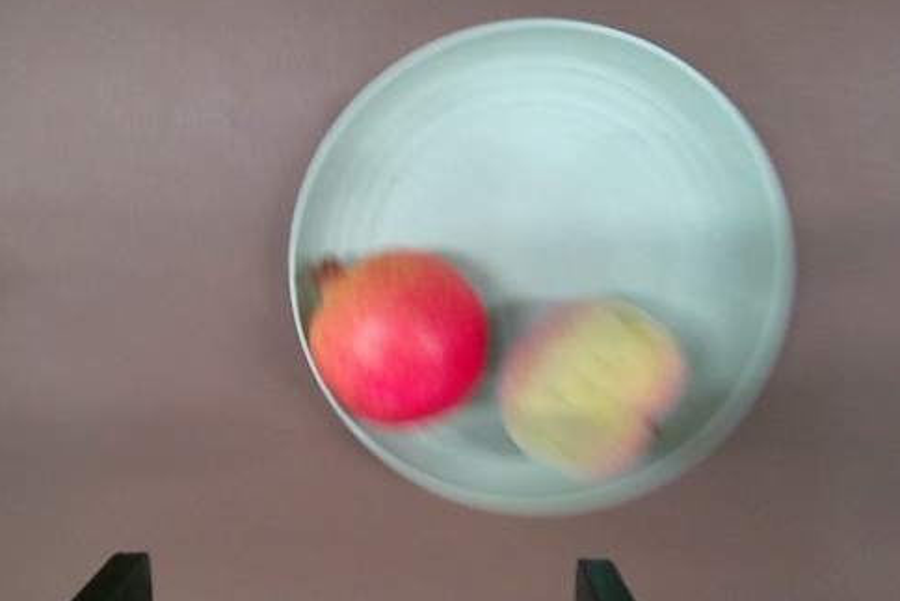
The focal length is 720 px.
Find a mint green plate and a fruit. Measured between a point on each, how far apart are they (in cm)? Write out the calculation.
Mint green plate: at (558, 157), depth ≈ 34.1 cm
Fruit: at (398, 326), depth ≈ 29.7 cm
Offset in the image plane ≈ 10.9 cm
Depth offset = 34.1 − 29.7 = 4.4 cm
Straight-line distance = √(offset in the image plane² + depth offset²) = √(10.9² + 4.4²) = 11.8 cm
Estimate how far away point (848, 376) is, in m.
0.35
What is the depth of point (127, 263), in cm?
37.4
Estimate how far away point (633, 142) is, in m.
0.34
